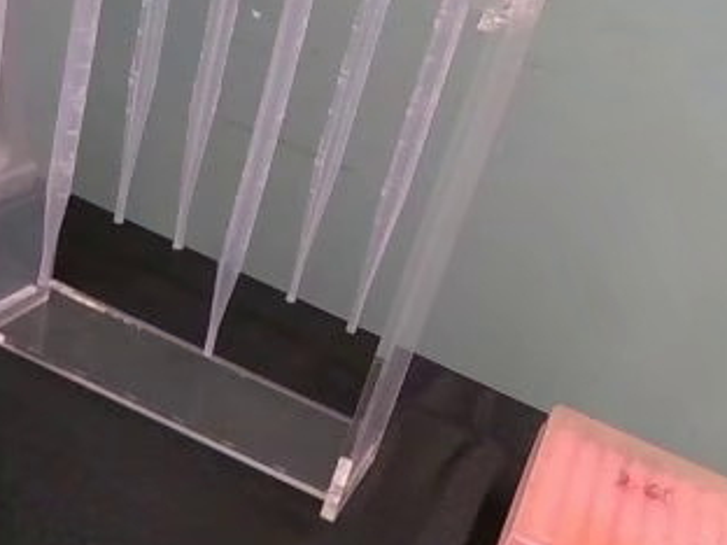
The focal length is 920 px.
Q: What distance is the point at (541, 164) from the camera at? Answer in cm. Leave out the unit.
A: 67.7
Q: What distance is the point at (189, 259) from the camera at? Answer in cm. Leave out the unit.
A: 44.3
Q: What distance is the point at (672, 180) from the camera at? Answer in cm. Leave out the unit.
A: 64.5
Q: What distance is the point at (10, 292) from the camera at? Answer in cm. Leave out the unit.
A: 35.1
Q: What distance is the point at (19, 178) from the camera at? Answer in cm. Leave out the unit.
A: 32.7
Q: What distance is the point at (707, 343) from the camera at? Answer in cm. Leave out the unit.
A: 67.9
